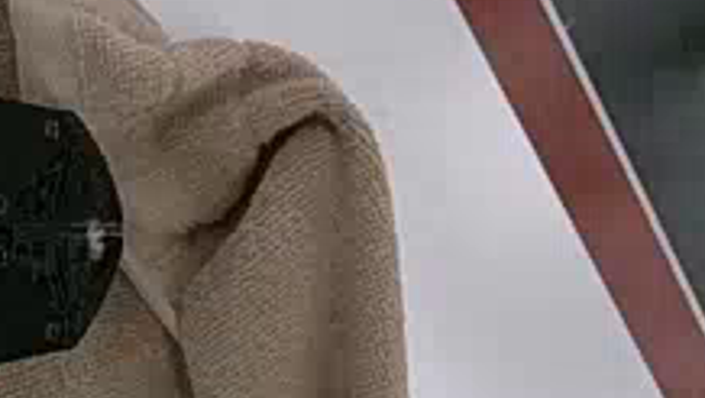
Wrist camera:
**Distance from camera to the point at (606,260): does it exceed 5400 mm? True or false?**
False

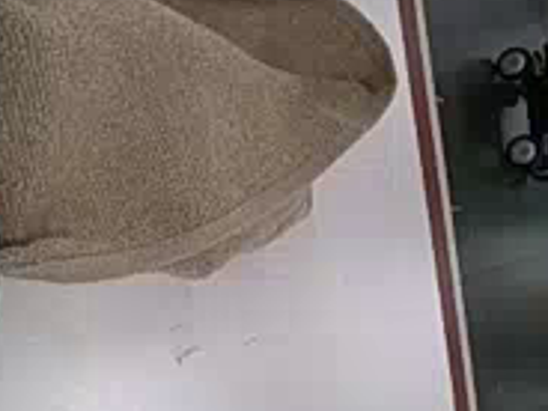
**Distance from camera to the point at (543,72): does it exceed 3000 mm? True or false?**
True

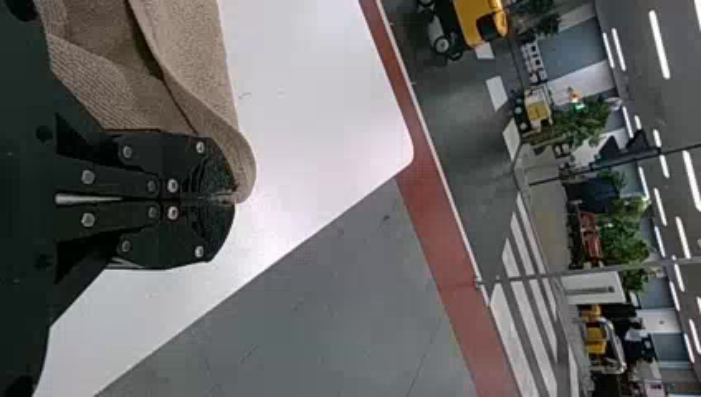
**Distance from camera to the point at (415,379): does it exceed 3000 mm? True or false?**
False

